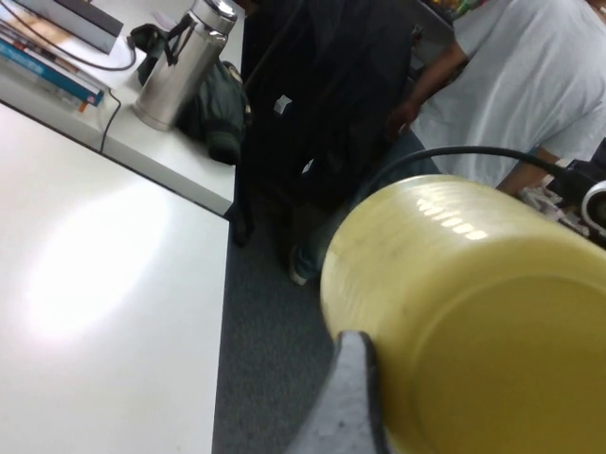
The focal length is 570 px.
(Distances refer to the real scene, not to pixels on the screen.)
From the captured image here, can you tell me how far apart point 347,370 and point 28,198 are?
2.311ft

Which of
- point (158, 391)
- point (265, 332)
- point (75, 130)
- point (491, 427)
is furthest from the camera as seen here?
point (265, 332)

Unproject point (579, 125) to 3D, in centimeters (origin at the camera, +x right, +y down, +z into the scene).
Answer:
(67.0, -26.2, 137.8)

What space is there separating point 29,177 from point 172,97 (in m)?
0.336

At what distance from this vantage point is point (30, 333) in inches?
22.43

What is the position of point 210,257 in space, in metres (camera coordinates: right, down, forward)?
(-0.132, 0.034, 0.850)

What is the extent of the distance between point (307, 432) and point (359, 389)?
0.046ft

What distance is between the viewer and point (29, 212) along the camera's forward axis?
691mm

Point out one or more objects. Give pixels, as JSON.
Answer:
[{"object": "yellow cup", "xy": [473, 313]}]

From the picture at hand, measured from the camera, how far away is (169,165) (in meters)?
0.958

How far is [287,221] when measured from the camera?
2351 millimetres

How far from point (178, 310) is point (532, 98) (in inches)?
41.50

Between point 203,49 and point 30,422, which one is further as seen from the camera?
point 203,49

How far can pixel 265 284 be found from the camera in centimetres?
201.0

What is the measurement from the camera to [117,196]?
0.822 metres

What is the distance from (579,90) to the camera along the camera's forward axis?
1.339 meters

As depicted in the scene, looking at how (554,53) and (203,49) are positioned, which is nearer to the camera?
(203,49)

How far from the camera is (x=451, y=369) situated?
10.1cm
